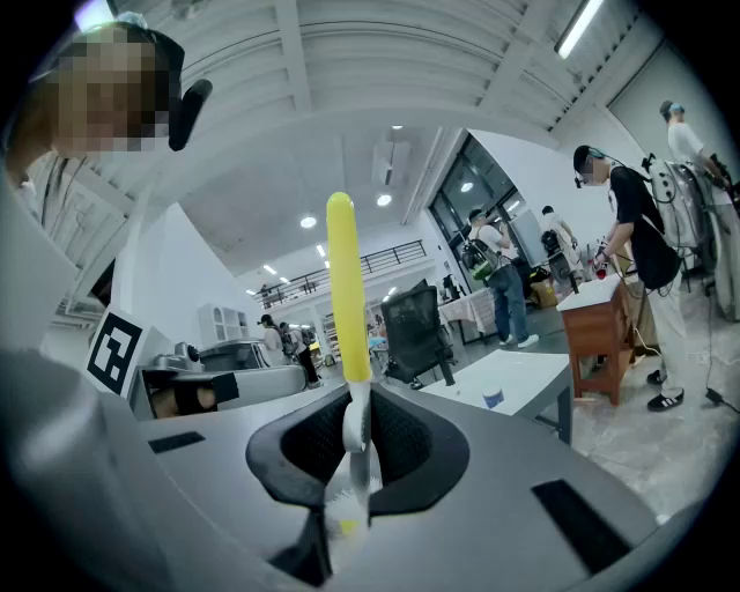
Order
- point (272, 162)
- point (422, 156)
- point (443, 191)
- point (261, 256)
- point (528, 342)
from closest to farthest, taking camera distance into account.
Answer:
1. point (528, 342)
2. point (272, 162)
3. point (422, 156)
4. point (443, 191)
5. point (261, 256)

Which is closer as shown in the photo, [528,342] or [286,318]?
[528,342]

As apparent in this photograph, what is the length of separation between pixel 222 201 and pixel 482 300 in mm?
6340

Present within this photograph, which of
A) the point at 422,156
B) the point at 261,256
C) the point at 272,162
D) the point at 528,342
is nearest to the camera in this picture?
the point at 528,342

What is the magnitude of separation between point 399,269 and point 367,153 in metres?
3.95

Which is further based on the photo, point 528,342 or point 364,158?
point 364,158

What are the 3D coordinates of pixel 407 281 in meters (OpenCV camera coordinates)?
(1.516, -0.594, 6.601)

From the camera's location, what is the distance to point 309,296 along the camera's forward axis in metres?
5.96

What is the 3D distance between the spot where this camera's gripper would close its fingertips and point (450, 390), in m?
0.74

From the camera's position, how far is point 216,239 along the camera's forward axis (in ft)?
14.96

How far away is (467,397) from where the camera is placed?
0.56 metres

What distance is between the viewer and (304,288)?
20.529ft

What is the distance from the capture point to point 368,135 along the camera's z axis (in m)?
3.69

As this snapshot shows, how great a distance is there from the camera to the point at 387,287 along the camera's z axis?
646.9 centimetres

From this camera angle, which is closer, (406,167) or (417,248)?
(406,167)

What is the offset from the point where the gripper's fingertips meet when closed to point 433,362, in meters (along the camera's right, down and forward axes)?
(0.478, 0.422, 1.077)

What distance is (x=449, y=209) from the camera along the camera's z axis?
4996 mm

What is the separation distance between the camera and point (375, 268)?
641.9 centimetres

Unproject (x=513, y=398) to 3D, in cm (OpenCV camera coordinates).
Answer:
(48.3, 33.6, 43.1)

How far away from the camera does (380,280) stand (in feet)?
20.47

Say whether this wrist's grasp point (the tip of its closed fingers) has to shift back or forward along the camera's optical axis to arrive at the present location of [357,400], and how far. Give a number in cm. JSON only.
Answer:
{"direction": "back", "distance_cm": 2.3}

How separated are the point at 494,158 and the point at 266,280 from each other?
319.45 inches

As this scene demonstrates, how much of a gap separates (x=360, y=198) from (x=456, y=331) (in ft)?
17.14

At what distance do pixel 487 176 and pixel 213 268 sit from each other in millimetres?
6311

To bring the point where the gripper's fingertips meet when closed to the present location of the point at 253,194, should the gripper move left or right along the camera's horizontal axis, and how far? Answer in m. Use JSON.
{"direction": "left", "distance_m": 3.229}

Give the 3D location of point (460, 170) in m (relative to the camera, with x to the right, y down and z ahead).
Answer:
(2.657, -3.630, 4.035)

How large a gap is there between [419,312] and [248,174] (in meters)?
5.23
